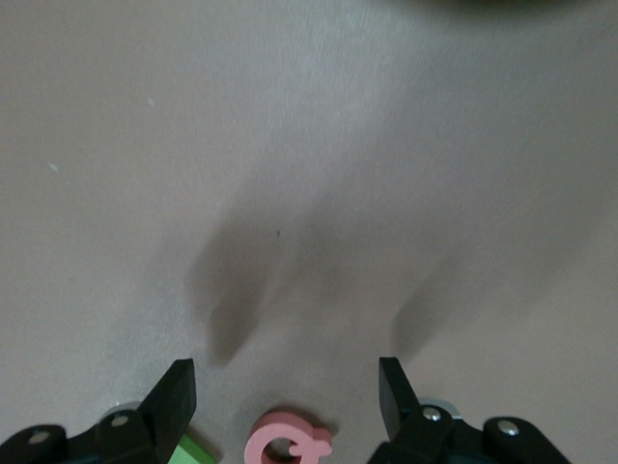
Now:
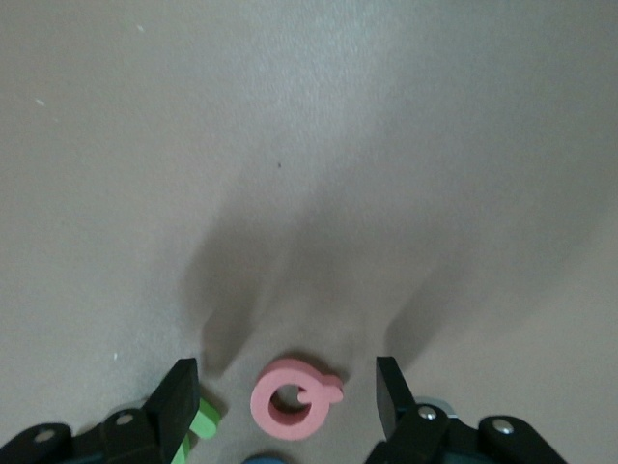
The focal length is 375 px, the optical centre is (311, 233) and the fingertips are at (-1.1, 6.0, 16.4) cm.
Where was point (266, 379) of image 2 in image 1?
[260, 432]
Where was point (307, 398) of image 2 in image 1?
[298, 451]
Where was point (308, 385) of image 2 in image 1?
[299, 439]
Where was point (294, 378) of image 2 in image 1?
[287, 432]
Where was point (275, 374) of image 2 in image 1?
[269, 428]
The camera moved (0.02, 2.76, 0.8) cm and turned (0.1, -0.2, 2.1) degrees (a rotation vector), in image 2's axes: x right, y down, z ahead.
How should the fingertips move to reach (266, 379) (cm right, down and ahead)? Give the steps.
Match in image 1: (260, 432)
Lens distortion: small
With the camera's turn undone = (260, 432) rotated by (-0.1, 0.2, -2.1) degrees = (269, 434)
Parallax in y = 434 - 379 = 55 px
Pixels from centre = 434 - 233 = 201 px
Depth = (focal length * move down - pixels from centre * move ahead) / parallax = (375 * 2.76 - 201 * 0.8) / 55 = (1035 - 160.8) / 55 = 874.2 / 55 = 15.9 cm
Right of the camera = (x - centre x) * depth / focal length = (266 - 311) * 15.9 / 375 = -1.9 cm
Down from the camera = (y - centre y) * depth / focal length = (379 - 233) * 15.9 / 375 = 6.2 cm
From the fingertips = (right, down, depth) - fingertips = (-1.9, 6.2, 15.9) - (-1.1, 6.0, 16.4) = (-0.8, 0.2, -0.5) cm
Between the fingers? yes
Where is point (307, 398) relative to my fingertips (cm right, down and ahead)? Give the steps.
Match in image 1: (298, 451)
Lens distortion: small
With the camera's turn undone = (298, 451) rotated by (-0.1, 0.2, -2.1) degrees = (307, 452)
Parallax in y = 452 - 398 = 54 px
Pixels from centre = 452 - 233 = 219 px
Depth = (focal length * move down - pixels from centre * move ahead) / parallax = (375 * 2.76 - 219 * 0.8) / 54 = (1035 - 175.2) / 54 = 859.8 / 54 = 15.9 cm
Right of the camera = (x - centre x) * depth / focal length = (307 - 311) * 15.9 / 375 = -0.2 cm
Down from the camera = (y - centre y) * depth / focal length = (398 - 233) * 15.9 / 375 = 7.0 cm
From the fingertips = (right, down, depth) - fingertips = (-0.2, 7.0, 15.9) - (-1.1, 6.0, 16.4) = (0.9, 1.0, -0.5) cm
Between the fingers? maybe
